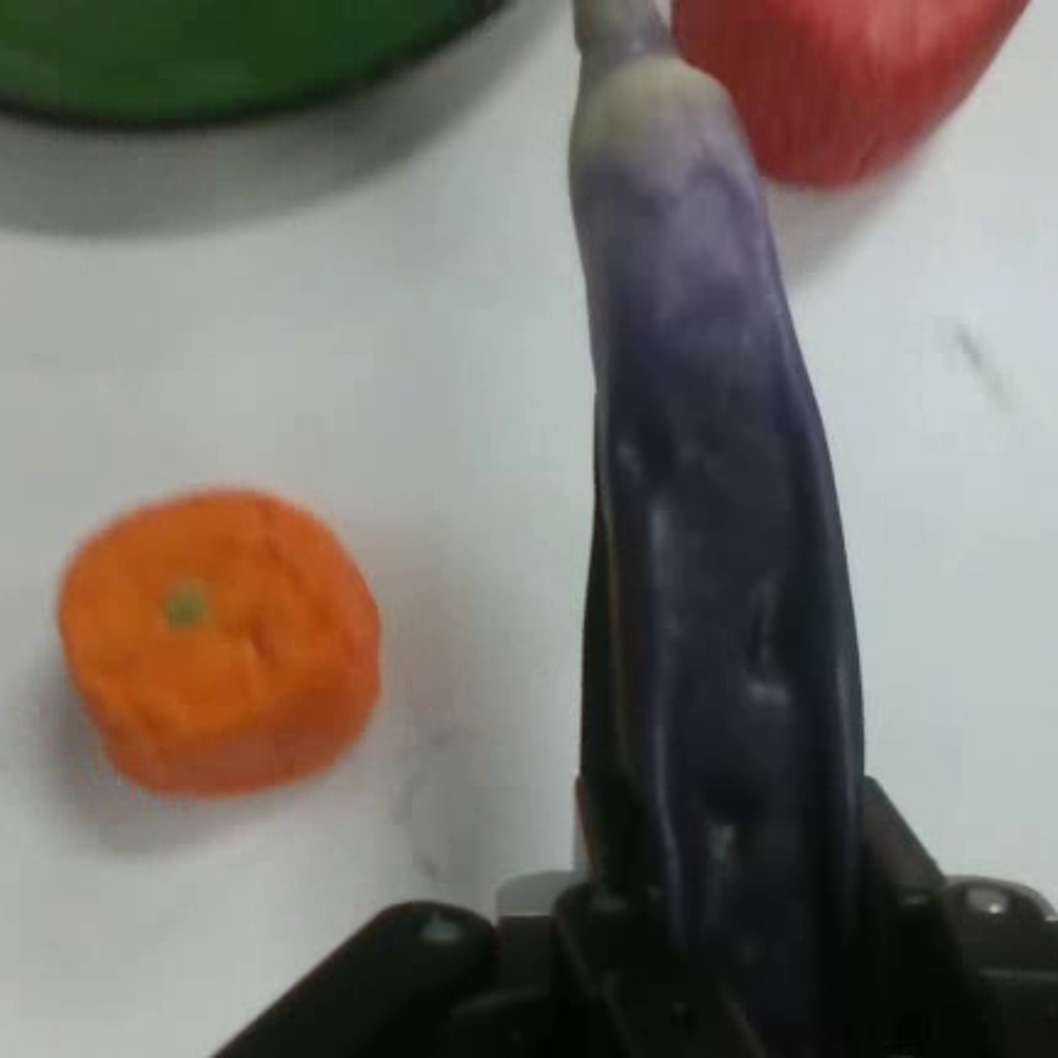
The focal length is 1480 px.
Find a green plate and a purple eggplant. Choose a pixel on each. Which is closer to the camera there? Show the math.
Green plate: at (116, 62), depth ≈ 32.2 cm
Purple eggplant: at (722, 602), depth ≈ 15.8 cm
Compare the depths: 15.8 < 32.2
Closer: purple eggplant
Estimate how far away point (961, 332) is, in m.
0.327
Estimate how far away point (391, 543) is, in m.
0.318
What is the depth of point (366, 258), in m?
0.330
